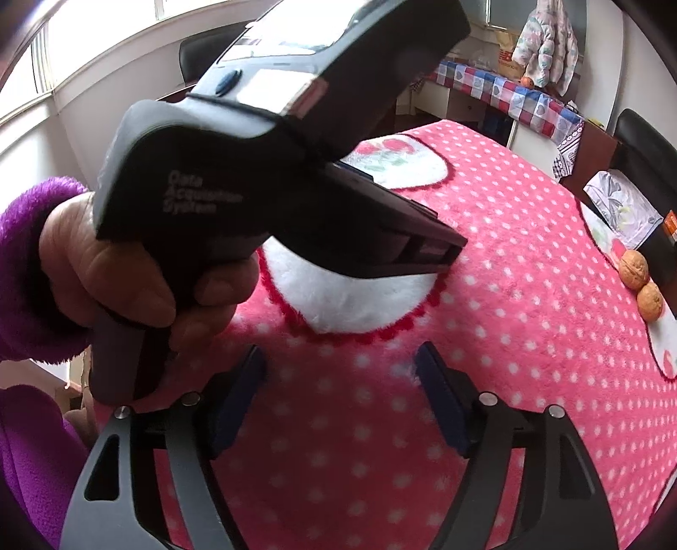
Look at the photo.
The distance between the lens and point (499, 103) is 98.9 centimetres.
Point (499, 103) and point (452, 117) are 50.2 centimetres apart.
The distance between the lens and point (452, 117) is 145.5 centimetres.
